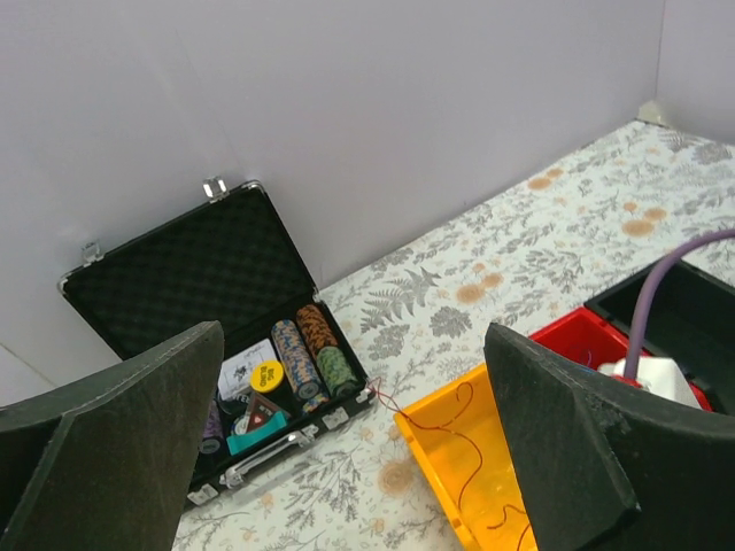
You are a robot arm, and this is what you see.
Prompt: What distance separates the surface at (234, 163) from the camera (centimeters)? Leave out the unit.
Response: 61.7

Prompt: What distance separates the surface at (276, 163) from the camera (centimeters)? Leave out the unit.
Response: 64.0

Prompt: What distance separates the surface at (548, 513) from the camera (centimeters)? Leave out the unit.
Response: 10.1

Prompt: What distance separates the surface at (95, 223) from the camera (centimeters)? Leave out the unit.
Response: 59.0

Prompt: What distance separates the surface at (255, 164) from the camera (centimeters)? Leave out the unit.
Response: 63.0

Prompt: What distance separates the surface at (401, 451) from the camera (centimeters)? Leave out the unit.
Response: 51.8

